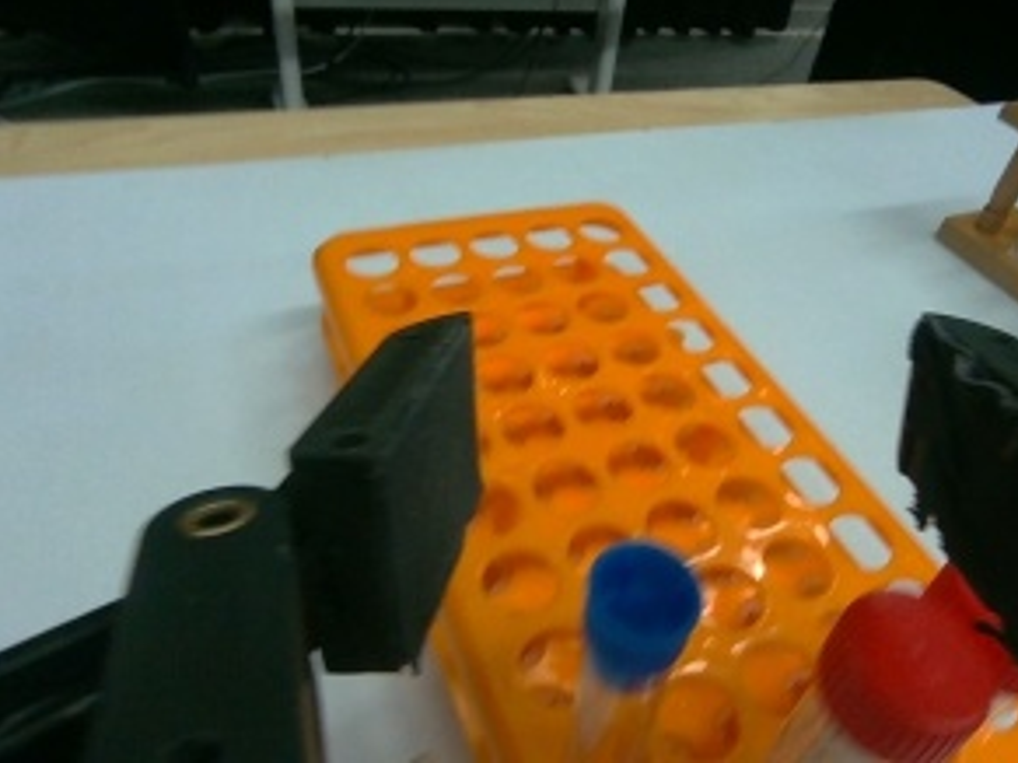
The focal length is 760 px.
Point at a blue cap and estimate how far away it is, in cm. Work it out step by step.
Position in the image: (641, 582)
Edges: (643, 544), (643, 680)
Size in the image = 680 - 544 = 136 px
Actual size ~ 1.8 cm
Depth = focal length * actual size / size in the image = 760 * 1.8 / 136 = 10.1 cm
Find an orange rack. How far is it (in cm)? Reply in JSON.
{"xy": [645, 439], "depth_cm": 22.0}
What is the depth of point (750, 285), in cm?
37.9
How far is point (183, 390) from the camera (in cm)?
26.6
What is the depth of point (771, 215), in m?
0.44
